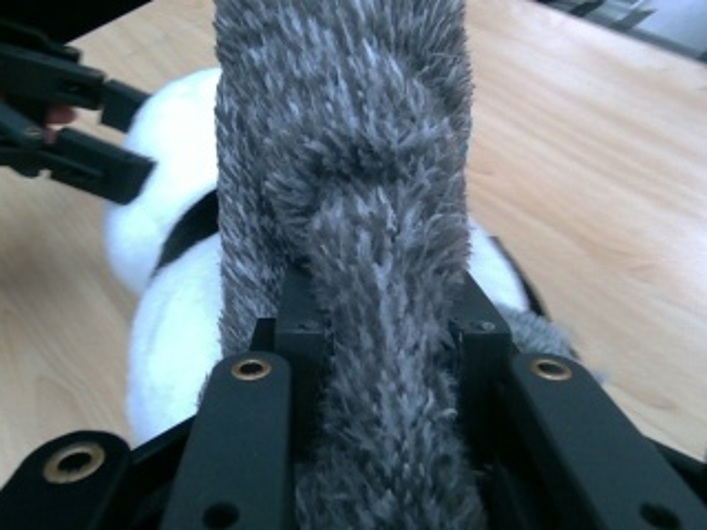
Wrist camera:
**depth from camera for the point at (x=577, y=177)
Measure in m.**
That's 0.307 metres.

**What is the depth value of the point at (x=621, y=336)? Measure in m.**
Somewhere near 0.247 metres.

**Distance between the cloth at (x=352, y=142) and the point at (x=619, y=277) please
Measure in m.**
About 0.236 metres apart.

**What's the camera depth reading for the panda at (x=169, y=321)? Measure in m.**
Approximately 0.145 metres.

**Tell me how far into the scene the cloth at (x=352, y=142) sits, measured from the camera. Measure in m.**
0.081 metres.

